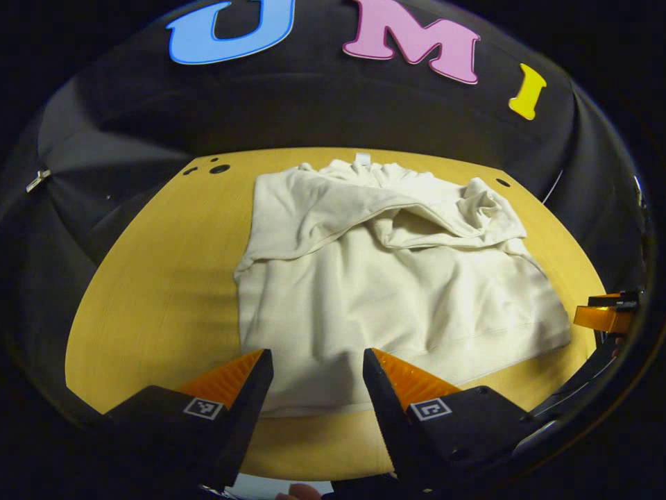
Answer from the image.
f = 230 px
Seen from the camera, which is farther off, the spot at pixel (383,235) or the cream long-sleeved garment at (388,292)? Answer in a sentence. -> The spot at pixel (383,235) is farther.
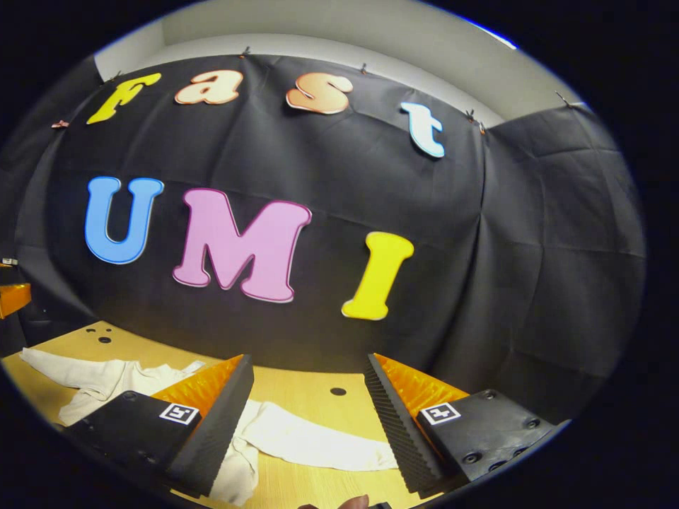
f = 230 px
Seen from the camera, which is farther off, the spot at pixel (273,401) or the spot at pixel (162,346)? Answer in a sentence. -> The spot at pixel (162,346) is farther.
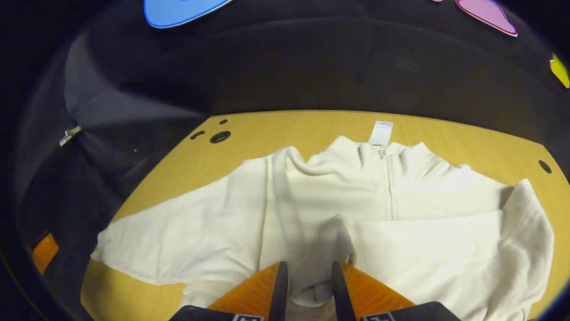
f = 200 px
Seen from the camera, which is farther off, the cream fleece zip garment at (380,213) or the wooden desk at (465,139)? Answer in a sentence. -> The wooden desk is farther.
